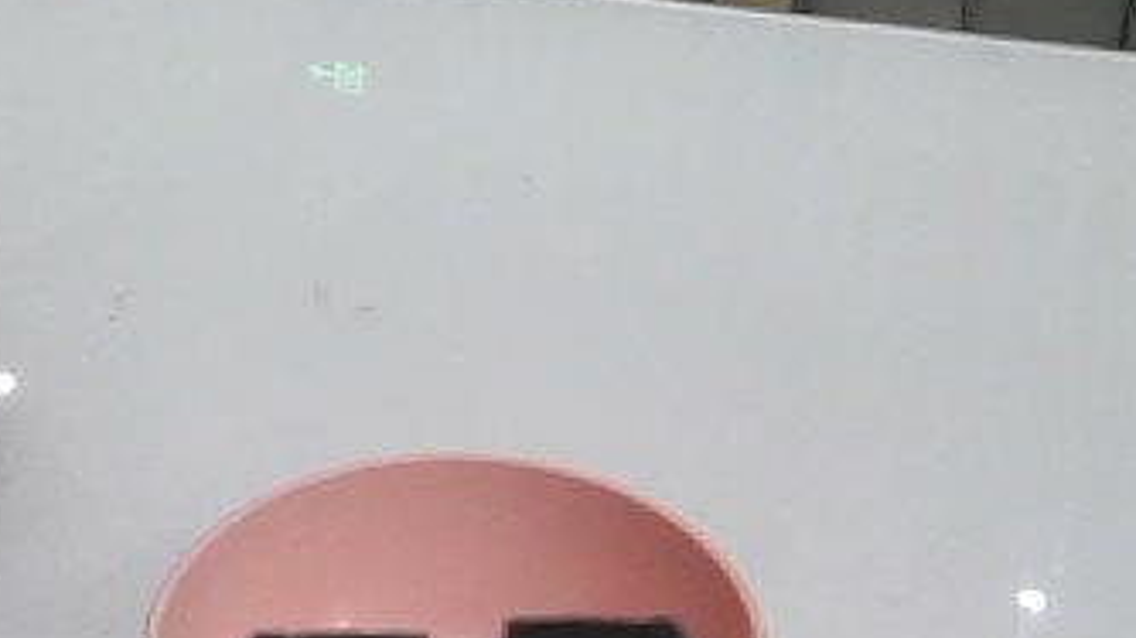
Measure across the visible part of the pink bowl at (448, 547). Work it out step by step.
Actual size ≈ 13.4 cm
Edge pixels: (151, 621), (737, 585)
Apparent size = √((737 - 151)² + (621 - 585)²) = 587 px
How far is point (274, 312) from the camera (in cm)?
61.5
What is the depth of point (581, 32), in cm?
89.0
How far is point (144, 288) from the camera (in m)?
0.630
